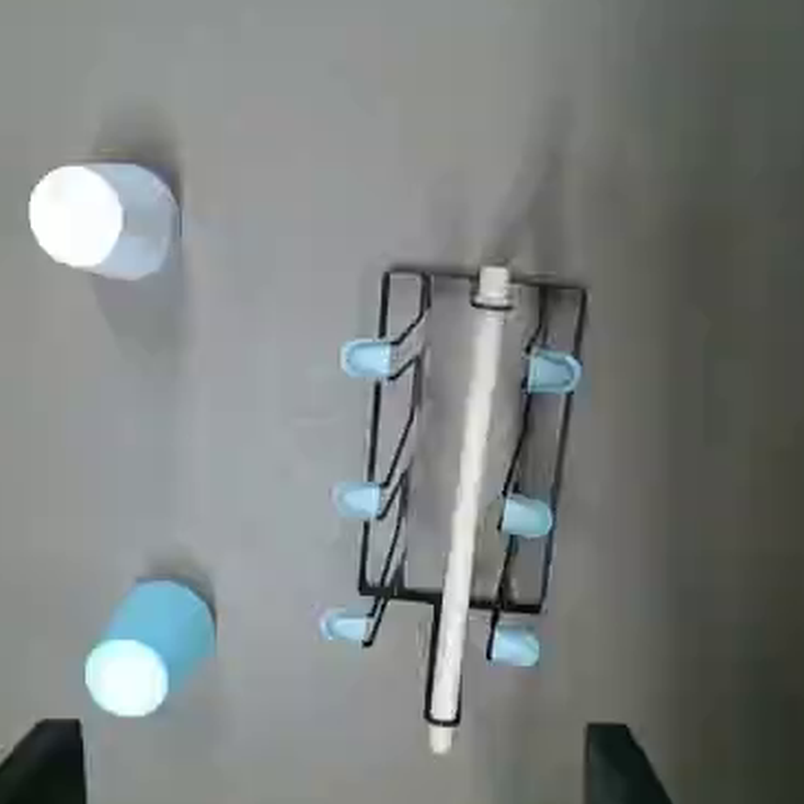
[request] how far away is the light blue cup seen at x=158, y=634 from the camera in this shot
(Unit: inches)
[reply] 21.8 inches
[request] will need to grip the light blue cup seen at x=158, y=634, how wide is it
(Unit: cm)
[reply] 6.6 centimetres
